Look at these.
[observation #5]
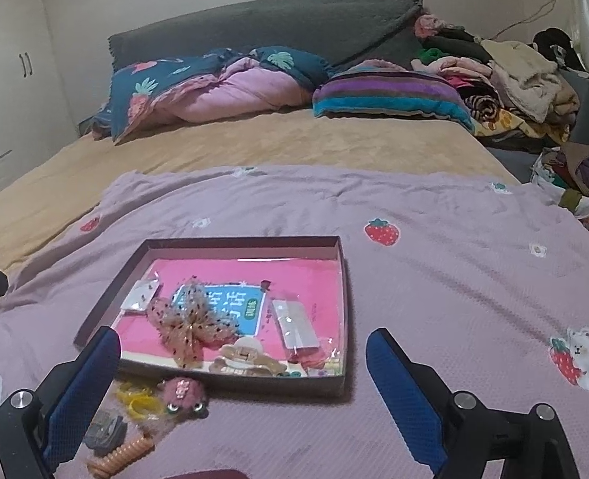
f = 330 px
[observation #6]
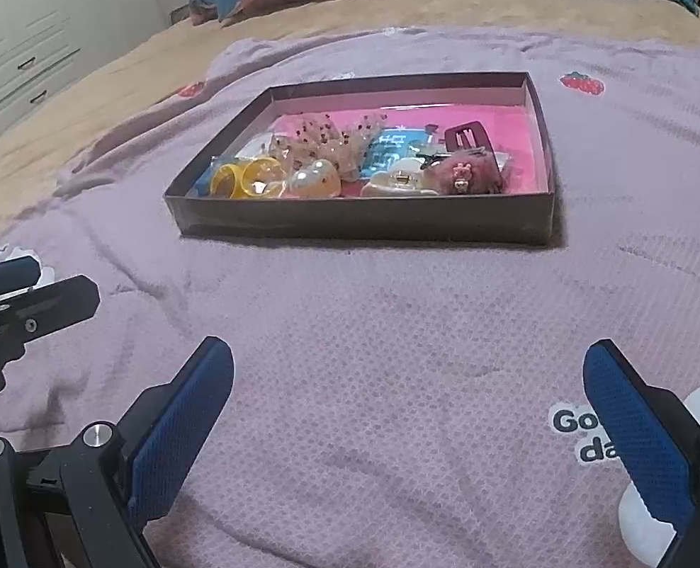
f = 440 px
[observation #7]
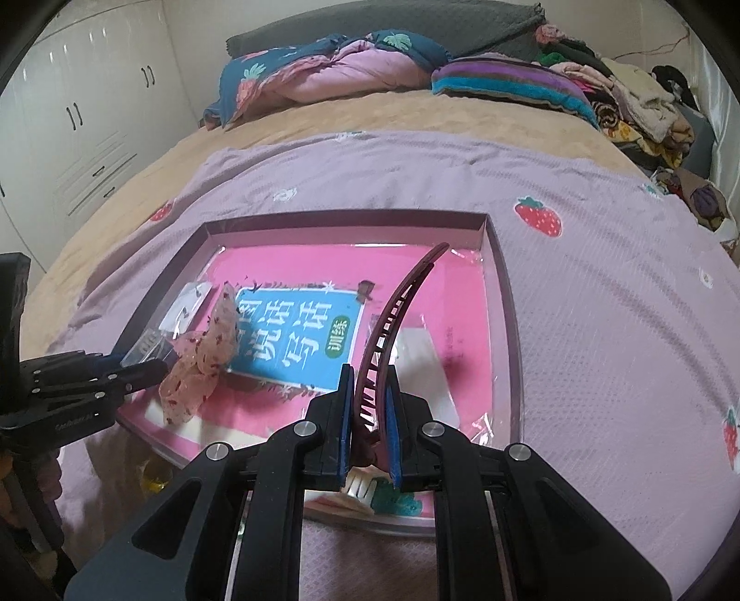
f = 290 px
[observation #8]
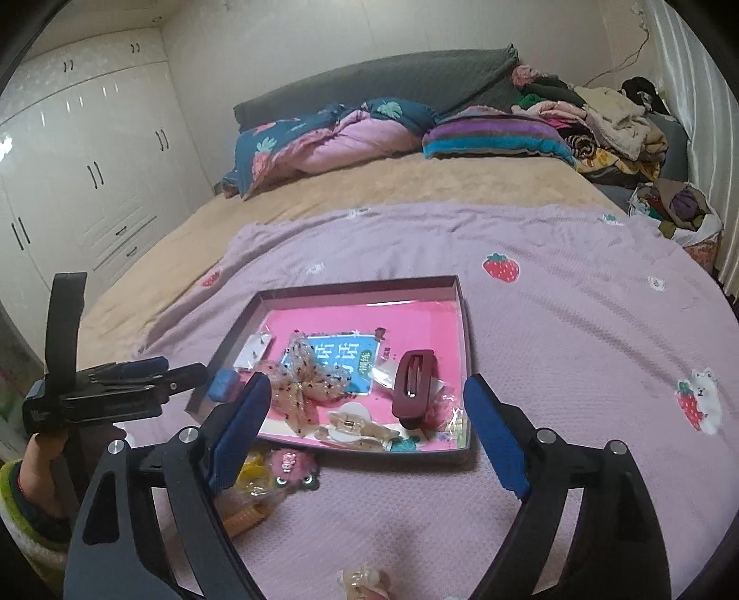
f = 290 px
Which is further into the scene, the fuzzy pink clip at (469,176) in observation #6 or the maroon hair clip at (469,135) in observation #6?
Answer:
maroon hair clip
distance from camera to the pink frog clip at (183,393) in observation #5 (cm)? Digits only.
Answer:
27.0
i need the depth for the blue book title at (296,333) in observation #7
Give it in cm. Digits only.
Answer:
20.7
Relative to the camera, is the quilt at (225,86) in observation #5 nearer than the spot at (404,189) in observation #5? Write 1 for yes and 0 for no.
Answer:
0
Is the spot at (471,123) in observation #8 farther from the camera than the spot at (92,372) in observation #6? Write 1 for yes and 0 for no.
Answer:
1
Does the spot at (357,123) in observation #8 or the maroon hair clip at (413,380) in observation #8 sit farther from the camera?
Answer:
spot at (357,123) in observation #8
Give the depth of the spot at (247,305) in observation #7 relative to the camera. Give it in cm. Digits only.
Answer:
23.4
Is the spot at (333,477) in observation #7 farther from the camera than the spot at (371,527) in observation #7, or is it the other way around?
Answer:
spot at (371,527) in observation #7
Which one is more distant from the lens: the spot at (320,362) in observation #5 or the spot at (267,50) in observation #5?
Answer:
spot at (267,50) in observation #5
